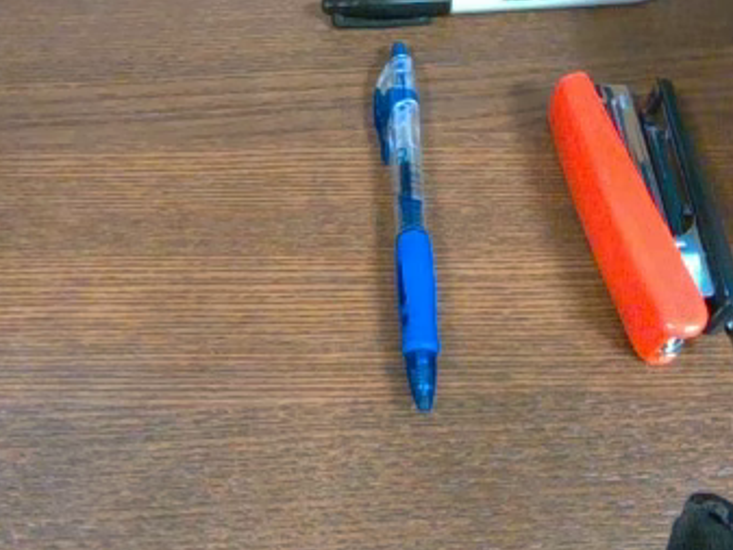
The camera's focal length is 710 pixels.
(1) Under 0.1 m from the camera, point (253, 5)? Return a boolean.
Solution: False
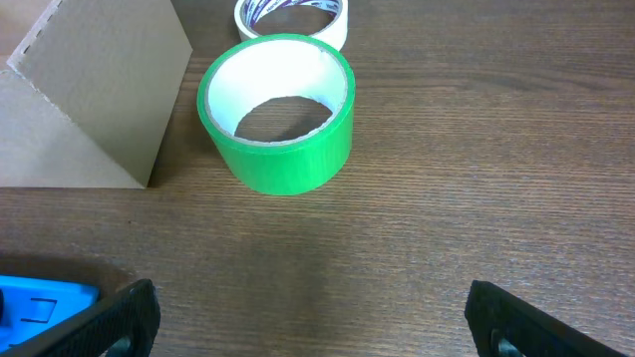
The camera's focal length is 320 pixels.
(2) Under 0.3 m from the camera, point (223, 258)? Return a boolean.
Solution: True
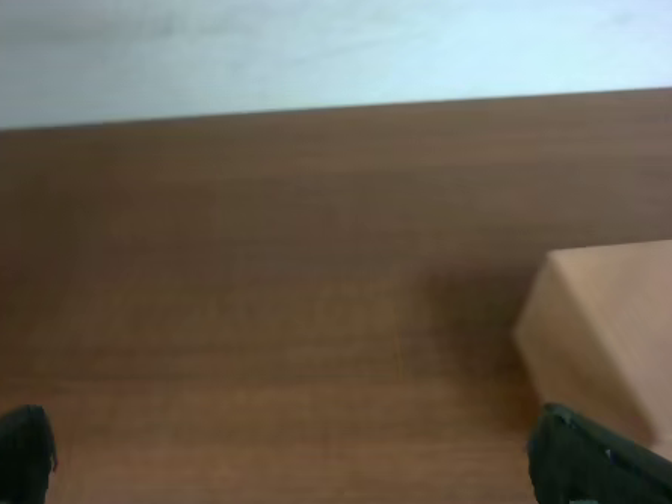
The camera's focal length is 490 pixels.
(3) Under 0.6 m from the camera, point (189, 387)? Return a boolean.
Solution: True
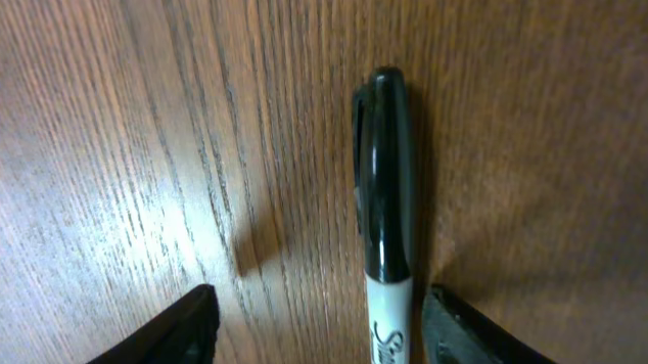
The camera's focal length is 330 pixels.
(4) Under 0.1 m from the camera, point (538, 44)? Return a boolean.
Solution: True
